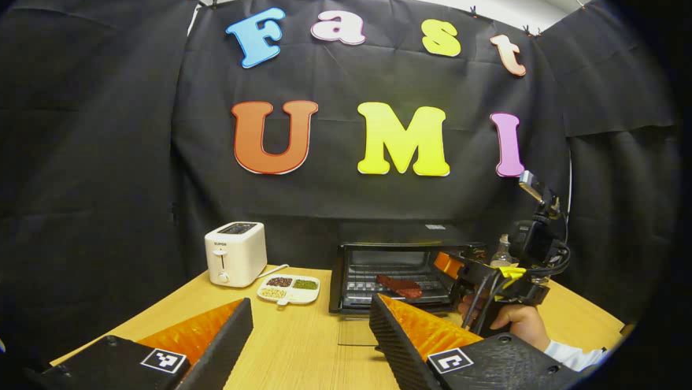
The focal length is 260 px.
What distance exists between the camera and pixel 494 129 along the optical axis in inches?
31.65

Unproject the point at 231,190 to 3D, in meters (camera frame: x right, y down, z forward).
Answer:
(-0.386, -0.018, 0.791)

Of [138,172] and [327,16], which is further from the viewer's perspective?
[327,16]

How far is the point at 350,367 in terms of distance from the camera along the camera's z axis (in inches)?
12.50

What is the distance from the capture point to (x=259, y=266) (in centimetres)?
64.9

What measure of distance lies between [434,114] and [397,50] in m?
0.325

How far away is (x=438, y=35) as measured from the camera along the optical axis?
0.796 metres

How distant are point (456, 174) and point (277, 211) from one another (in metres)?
0.630

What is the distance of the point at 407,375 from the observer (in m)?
0.074

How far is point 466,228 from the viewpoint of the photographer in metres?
0.820

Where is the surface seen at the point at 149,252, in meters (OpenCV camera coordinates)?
(-0.623, 0.217, 0.609)

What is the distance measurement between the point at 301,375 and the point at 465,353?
0.348 meters

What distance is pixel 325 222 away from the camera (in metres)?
0.818

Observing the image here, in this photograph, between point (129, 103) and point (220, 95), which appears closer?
point (129, 103)

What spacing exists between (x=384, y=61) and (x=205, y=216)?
937mm

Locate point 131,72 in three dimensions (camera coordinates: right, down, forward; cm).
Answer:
(-63.8, -43.3, 46.3)

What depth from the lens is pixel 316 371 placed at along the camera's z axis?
0.302 m

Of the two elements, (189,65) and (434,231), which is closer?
(434,231)

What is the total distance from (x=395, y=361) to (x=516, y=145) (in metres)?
0.994

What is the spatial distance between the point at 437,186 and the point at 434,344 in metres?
0.799

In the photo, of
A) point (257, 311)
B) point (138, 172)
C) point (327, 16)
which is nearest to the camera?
point (257, 311)

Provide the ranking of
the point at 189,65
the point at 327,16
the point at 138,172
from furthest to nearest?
the point at 327,16, the point at 189,65, the point at 138,172

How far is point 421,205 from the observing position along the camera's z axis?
827 mm
